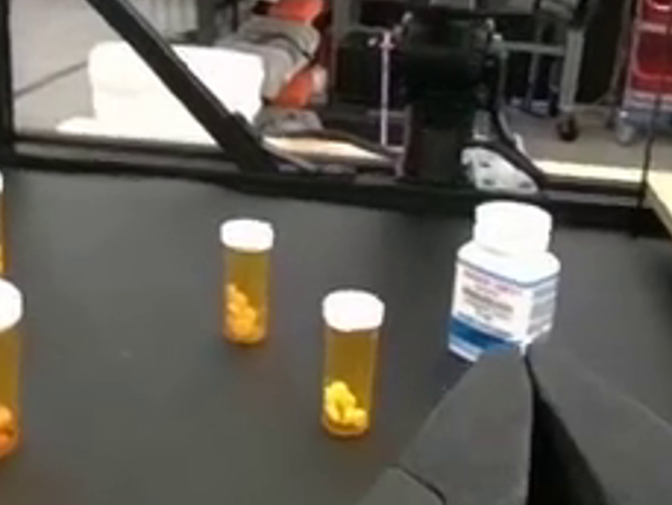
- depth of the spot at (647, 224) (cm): 72.8
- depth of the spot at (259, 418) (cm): 45.4
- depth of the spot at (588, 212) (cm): 73.4
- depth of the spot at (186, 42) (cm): 273.5
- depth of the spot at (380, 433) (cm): 44.7
